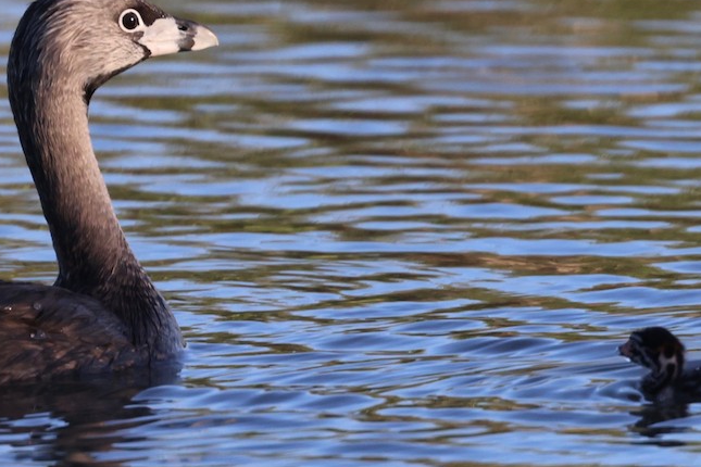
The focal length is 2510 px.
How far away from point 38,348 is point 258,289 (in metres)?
2.00

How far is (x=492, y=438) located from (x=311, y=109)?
7.18m

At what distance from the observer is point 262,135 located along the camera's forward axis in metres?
16.0

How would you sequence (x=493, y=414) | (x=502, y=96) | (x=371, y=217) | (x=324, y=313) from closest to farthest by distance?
(x=493, y=414) < (x=324, y=313) < (x=371, y=217) < (x=502, y=96)

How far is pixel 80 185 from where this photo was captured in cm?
1187

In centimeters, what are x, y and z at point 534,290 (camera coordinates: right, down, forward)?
(90, 28, 1234)

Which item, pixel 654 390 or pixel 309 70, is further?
pixel 309 70

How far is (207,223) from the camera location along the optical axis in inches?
553

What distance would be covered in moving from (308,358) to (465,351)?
699mm

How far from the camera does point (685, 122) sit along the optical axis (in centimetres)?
1611

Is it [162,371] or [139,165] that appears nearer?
[162,371]

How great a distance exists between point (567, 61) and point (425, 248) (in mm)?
4864

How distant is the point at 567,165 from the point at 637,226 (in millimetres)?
1550

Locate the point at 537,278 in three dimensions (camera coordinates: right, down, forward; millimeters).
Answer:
(938, 226, 12626)

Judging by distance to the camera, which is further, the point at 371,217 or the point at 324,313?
the point at 371,217

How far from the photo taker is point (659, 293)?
40.0 ft

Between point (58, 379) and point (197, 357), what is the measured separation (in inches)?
29.5

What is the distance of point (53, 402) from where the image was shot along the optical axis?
10.5m

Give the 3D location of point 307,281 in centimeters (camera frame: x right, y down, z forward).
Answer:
(-22, 24, 1266)

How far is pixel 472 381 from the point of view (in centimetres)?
1051

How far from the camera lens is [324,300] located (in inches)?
482

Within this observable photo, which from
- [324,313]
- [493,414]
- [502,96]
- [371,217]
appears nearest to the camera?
[493,414]

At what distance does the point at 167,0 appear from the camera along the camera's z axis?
746 inches
